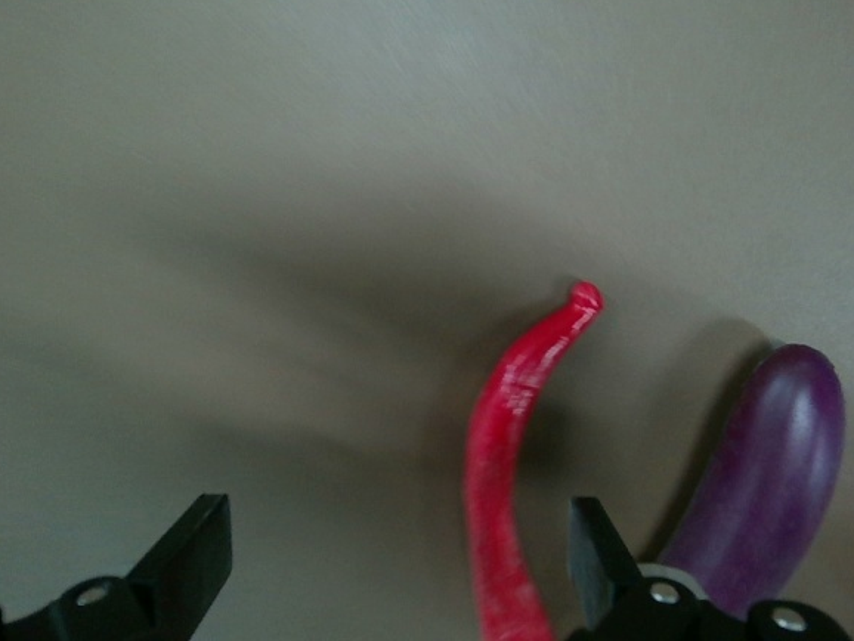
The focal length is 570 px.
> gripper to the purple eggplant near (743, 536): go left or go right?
right
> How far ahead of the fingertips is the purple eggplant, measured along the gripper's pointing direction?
about 3.5 cm
